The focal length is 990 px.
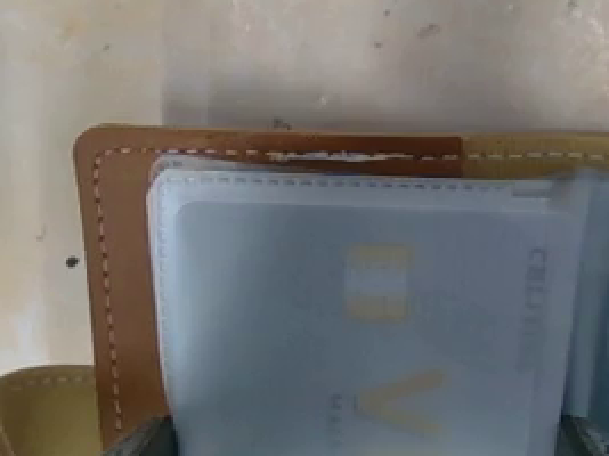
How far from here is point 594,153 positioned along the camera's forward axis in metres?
0.139

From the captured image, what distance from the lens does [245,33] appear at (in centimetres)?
16.0

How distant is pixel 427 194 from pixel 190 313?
0.036 meters

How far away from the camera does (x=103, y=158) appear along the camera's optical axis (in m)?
0.157

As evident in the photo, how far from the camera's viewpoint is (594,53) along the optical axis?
0.456 ft

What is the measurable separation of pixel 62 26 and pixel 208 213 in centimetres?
6.1

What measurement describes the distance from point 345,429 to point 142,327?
0.037m

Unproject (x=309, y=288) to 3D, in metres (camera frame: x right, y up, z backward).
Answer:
(0.001, -0.008, -0.132)

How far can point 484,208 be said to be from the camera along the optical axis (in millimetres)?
127

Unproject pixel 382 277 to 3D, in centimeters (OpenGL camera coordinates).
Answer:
(1.1, -0.7, -13.0)

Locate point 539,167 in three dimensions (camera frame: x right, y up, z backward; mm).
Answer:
(34, 9, -140)

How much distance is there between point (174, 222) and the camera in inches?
5.15

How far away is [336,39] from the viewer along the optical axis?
0.506 feet

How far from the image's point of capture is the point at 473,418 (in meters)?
0.136

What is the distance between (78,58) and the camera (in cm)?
17.3
